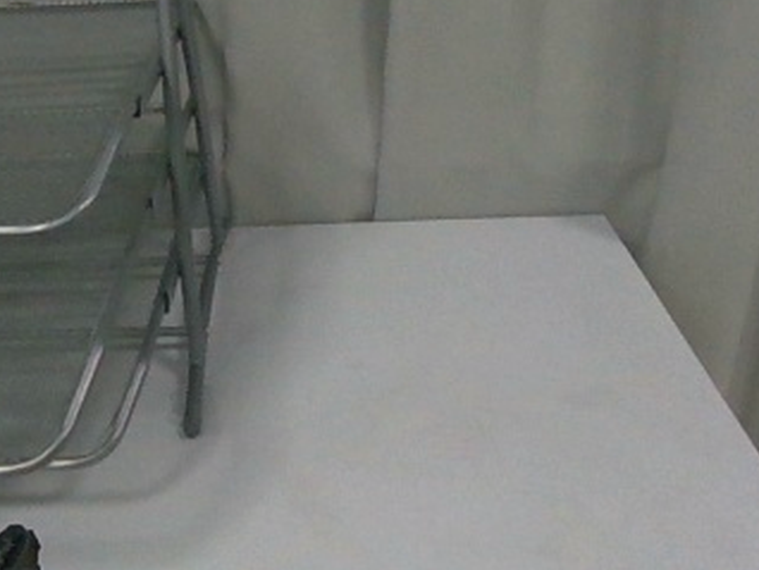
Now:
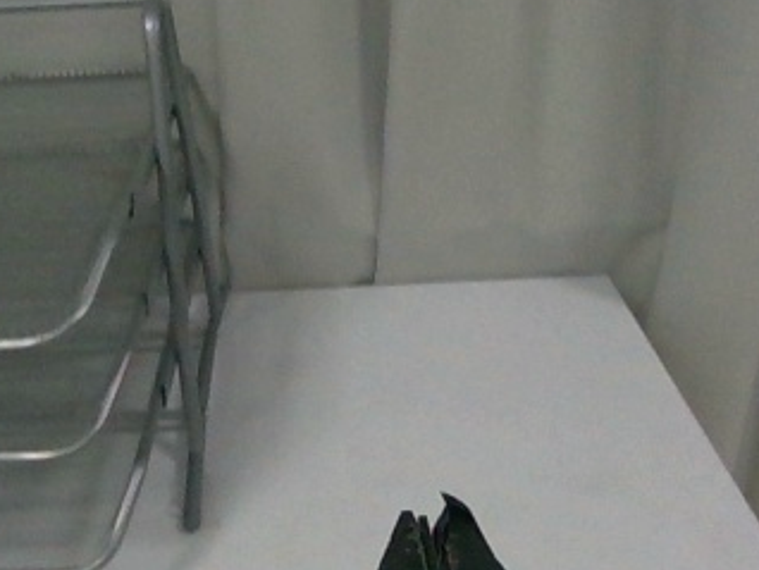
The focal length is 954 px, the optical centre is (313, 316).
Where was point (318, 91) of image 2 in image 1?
[321, 22]
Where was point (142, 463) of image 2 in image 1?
[144, 363]
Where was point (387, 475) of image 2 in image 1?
[385, 389]
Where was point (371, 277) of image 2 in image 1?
[371, 213]
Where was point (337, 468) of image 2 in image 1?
[335, 382]
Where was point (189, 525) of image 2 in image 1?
[190, 432]
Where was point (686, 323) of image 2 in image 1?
[679, 258]
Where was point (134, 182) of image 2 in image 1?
[140, 91]
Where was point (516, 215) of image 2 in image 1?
[514, 151]
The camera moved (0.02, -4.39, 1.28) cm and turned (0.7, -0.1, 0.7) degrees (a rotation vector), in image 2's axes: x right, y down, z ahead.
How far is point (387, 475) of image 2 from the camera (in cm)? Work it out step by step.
In image 1: (385, 389)
Lens distortion: small
With the camera's turn undone = (385, 389) rotated by (-0.7, 0.1, -0.7) degrees = (388, 400)
Disparity in y = 400 - 475 = -75 px
Pixels from centre = 400 - 316 = 84 px
Depth = (focal length * move down - pixels from centre * move ahead) / disparity = (954 * (-4.39) - 84 * 1.28) / (-75) = (-4188.06 - 107.52) / (-75) = -4295.58 / (-75) = 57.3 cm
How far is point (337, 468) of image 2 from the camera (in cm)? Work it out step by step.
In image 1: (335, 382)
Lens distortion: small
With the camera's turn undone = (335, 382) rotated by (-0.7, 0.1, -0.7) degrees = (338, 393)
Disparity in y = 393 - 468 = -75 px
Pixels from centre = 393 - 316 = 77 px
Depth = (focal length * move down - pixels from centre * move ahead) / disparity = (954 * (-4.39) - 77 * 1.28) / (-75) = (-4188.06 - 98.56) / (-75) = -4286.62 / (-75) = 57.2 cm
